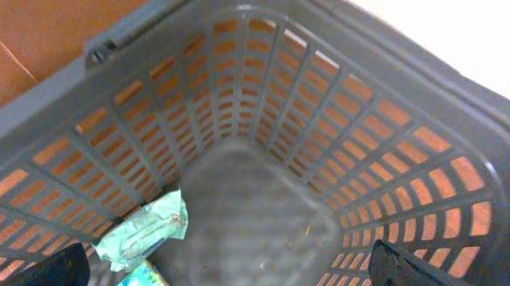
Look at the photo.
quick one: does the grey crate at (287, 75) move right or left to get to the green packet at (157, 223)?
left
If the grey crate at (287, 75) is your reference, is the green packet up or down in this image?
down
Looking at this image, if the gripper moves 500 millimeters forward, will the fingertips travel beyond the green packet? (Y/N)
Y
